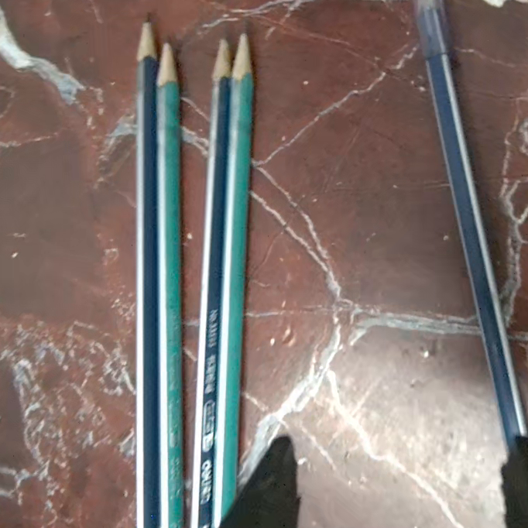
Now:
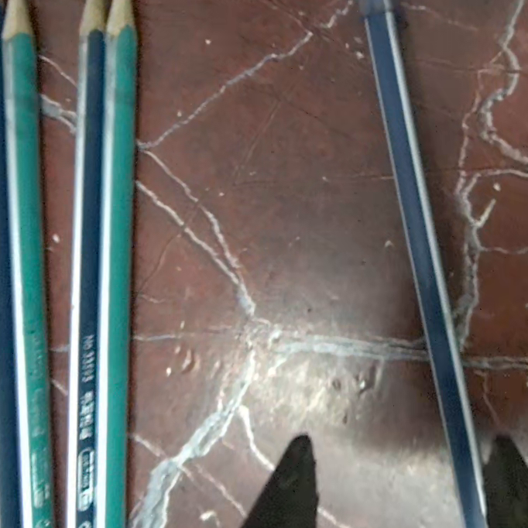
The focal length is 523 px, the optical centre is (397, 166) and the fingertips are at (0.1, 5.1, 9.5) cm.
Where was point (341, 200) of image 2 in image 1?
[408, 203]
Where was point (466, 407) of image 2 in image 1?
[511, 374]
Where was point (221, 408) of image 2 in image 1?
[313, 372]
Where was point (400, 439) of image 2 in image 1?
[458, 399]
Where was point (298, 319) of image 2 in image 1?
[374, 299]
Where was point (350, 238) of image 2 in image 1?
[415, 233]
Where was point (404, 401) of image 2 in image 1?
[461, 368]
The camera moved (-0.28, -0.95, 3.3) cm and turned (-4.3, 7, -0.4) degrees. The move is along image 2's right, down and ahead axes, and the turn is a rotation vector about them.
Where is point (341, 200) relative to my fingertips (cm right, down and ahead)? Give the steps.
Match in image 1: (408, 203)
Lens distortion: small
Corrected for the turn = (408, 203) rotated by (4.3, -7, 0.4) degrees = (344, 164)
Shift in y = 164 - 200 = -36 px
Pixels from centre = 164 - 166 = -2 px
Depth = (focal length · move down - pixels from centre · move ahead) / shift = (523 · (-0.95) - (-2) · 3.3) / (-36) = (-496.85 - (-6.6)) / (-36) = -490.25 / (-36) = 13.6 cm
Right of the camera = (x - centre x) · depth / focal length = (341 - 397) · 13.6 / 523 = -1.5 cm
Down from the camera = (y - centre y) · depth / focal length = (200 - 166) · 13.6 / 523 = 0.9 cm
Offset = (right, down, depth) - fingertips = (-1.5, 0.9, 13.6) - (0.1, 5.1, 9.5) = (-1.6, -4.2, 4.1) cm
Between the fingers? no
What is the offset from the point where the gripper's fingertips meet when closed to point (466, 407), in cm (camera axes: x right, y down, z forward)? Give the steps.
Match in image 1: (511, 374)
Lens distortion: small
Corrected for the turn = (511, 374) rotated by (4.3, -7, 0.4) degrees = (442, 327)
Shift in y = 327 - 407 = -80 px
Pixels from centre = 327 - 166 = 161 px
Depth = (focal length · move down - pixels from centre · move ahead) / shift = (523 · (-0.95) - 161 · 3.3) / (-80) = (-496.85 - 531.3) / (-80) = -1028.15 / (-80) = 12.9 cm
Right of the camera ≈ 1.7 cm
Down from the camera ≈ 5.5 cm
Offset = (right, down, depth) - fingertips = (1.7, 5.5, 12.9) - (0.1, 5.1, 9.5) = (1.6, 0.4, 3.4) cm
Between the fingers? no
